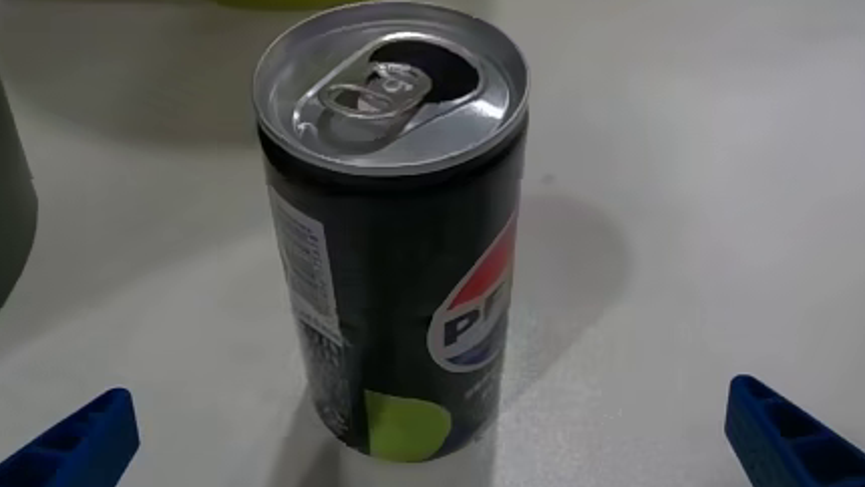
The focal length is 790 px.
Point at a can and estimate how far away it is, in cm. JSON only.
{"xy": [393, 172], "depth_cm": 13.2}
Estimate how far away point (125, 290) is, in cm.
24.3
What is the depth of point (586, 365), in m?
0.224
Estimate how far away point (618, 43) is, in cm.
34.1
